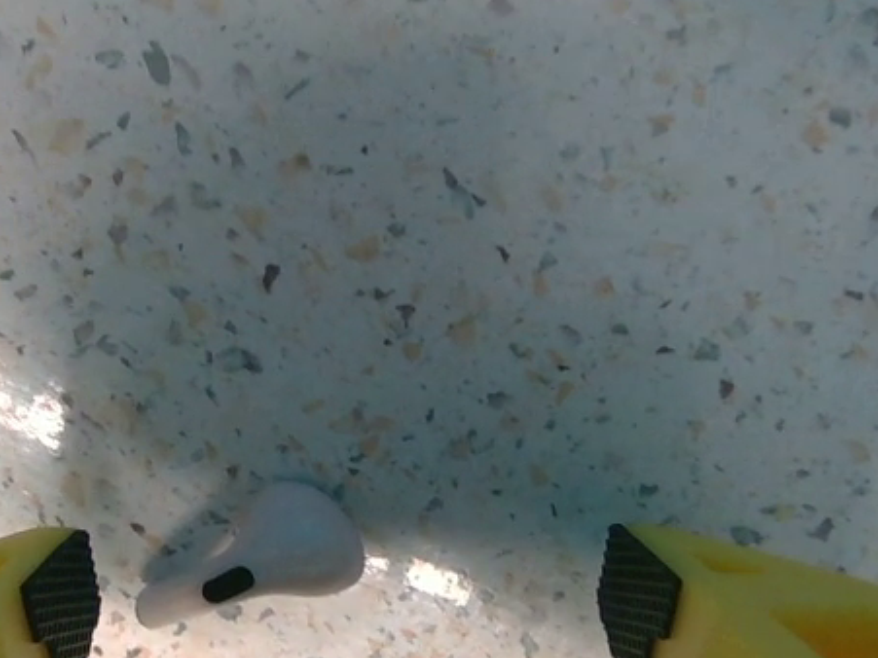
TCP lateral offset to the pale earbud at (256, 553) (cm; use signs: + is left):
+1
